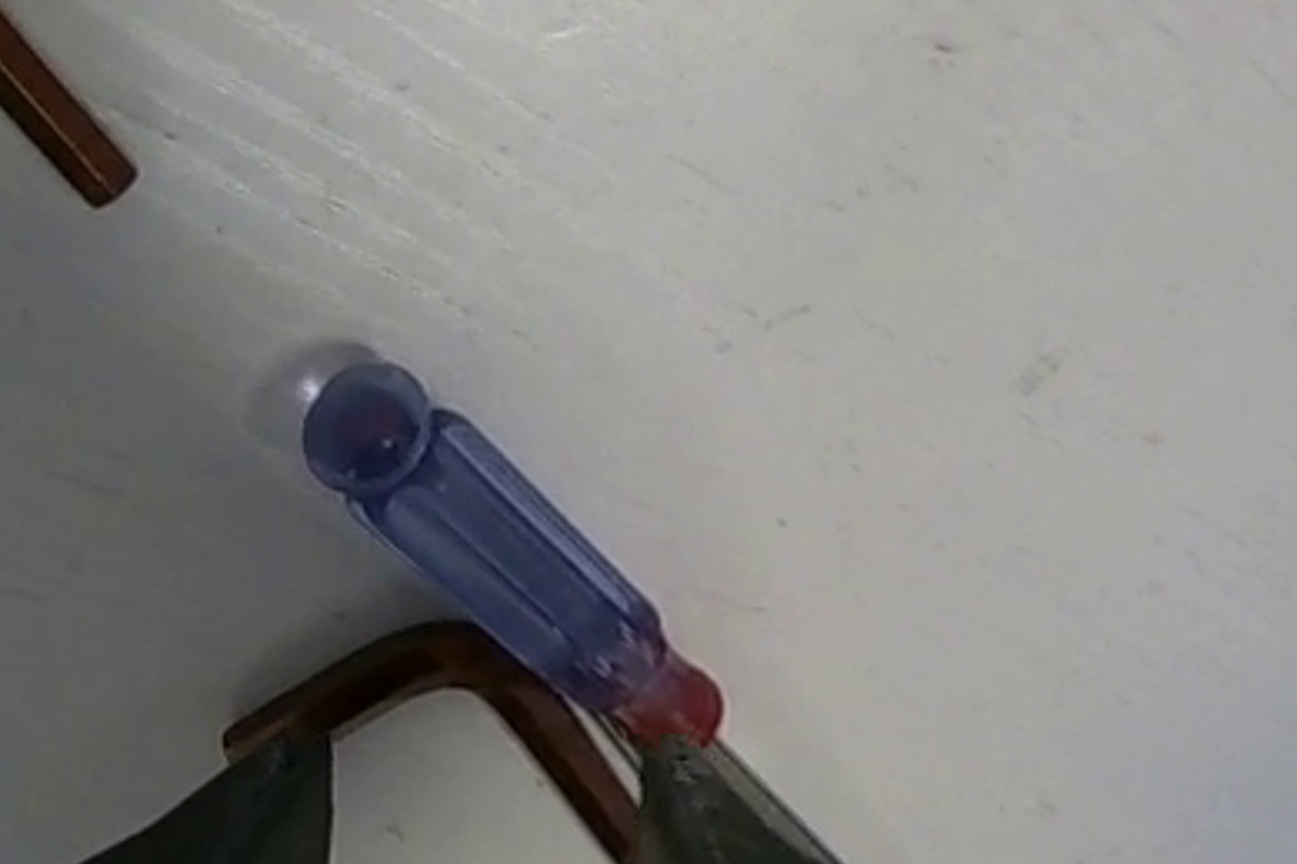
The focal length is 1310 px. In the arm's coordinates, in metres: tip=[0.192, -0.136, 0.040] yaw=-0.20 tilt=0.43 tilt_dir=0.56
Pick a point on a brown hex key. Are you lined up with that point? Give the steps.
Brown hex key: pixel (455, 675)
Going straight down, the gripper lands at: (422, 629)
Gap right in the picture ≈ 0.004 m
Gap up in the picture ≈ -0.007 m
Picture right, in the arm's axes = (cos(yaw), sin(yaw)) = (cos(-0.20), sin(-0.20)) = (0.980, -0.199)
Picture up, in the arm's axes = (-sin(yaw), cos(yaw)) = (0.199, 0.980)
Move = gap right × picture right + gap up × picture up = 0.004 × (0.980, -0.199) + (-0.007) × (0.199, 0.980) = (0.003, -0.008) m
Target = tip + move = (0.192, -0.136) + (0.003, -0.008) = (0.195, -0.144) m
Distance to move = √(0.003² + (-0.008)²) = 0.009 m
Lined up (within 0.02 m)? 0.009 < 0.02, so yes
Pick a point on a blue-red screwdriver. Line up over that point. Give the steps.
Blue-red screwdriver: pixel (488, 568)
Going straight down, the gripper lands at: (422, 629)
Gap right in the picture ≈ 0.008 m
Gap up in the picture ≈ 0.011 m
Picture right, in the arm's axes = (cos(yaw), sin(yaw)) = (cos(-0.20), sin(-0.20)) = (0.980, -0.199)
Picture up, in the arm's axes = (-sin(yaw), cos(yaw)) = (0.199, 0.980)
Move = gap right × picture right + gap up × picture up = 0.008 × (0.980, -0.199) + 0.011 × (0.199, 0.980) = (0.010, 0.009) m
Target = tip + move = (0.192, -0.136) + (0.010, 0.009) = (0.202, -0.127) m
Distance to move = √(0.010² + 0.009²) = 0.013 m
Already lined up (within 0.02 m)? 0.013 < 0.02, so yes
